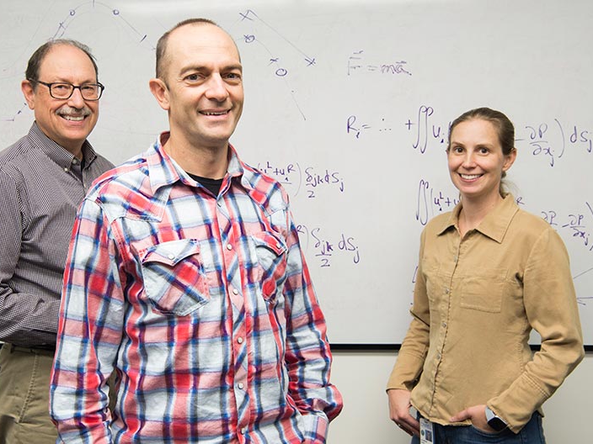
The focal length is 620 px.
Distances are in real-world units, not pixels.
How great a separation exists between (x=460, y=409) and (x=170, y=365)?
93 cm

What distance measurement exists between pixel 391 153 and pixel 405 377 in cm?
78

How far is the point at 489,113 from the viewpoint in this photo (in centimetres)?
173

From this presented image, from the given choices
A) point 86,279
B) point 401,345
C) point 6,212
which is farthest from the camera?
point 401,345

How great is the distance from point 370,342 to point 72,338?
1.35 metres

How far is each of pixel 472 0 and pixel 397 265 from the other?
96 centimetres

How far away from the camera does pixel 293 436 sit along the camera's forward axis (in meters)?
1.19

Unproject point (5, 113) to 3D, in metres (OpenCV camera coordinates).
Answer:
(-1.07, -0.40, 2.23)

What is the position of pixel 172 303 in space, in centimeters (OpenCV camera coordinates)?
(-22, 14, 107)

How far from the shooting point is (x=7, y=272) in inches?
56.7

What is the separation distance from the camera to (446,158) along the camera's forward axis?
2181 millimetres

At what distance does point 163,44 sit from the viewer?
1.19 meters

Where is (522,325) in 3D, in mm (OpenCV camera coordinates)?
(595, 274, 1640)

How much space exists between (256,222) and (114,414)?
448mm

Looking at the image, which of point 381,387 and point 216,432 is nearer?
point 216,432

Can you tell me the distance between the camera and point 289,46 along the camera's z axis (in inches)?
86.1

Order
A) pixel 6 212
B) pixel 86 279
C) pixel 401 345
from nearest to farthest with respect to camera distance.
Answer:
pixel 86 279
pixel 6 212
pixel 401 345

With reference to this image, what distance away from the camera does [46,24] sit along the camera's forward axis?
7.25ft

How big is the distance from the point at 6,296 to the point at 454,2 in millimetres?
1706

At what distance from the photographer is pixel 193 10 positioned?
86.9 inches

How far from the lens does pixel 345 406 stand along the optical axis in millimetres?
2251

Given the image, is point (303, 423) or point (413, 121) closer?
point (303, 423)
